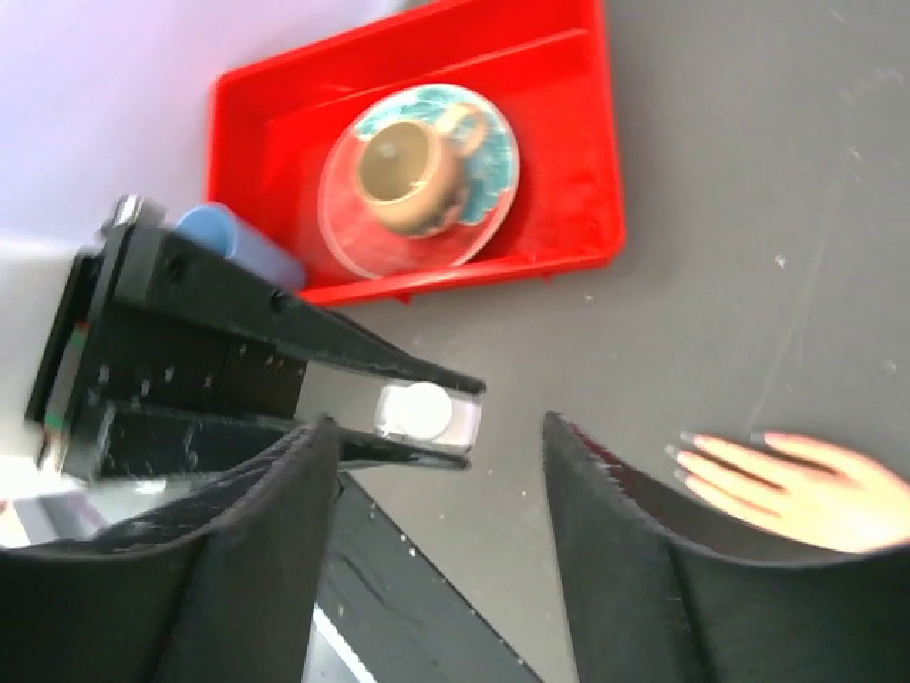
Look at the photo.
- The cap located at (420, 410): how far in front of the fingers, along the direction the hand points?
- Roughly 2.2 cm
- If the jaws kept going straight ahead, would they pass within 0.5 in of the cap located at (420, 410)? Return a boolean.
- False
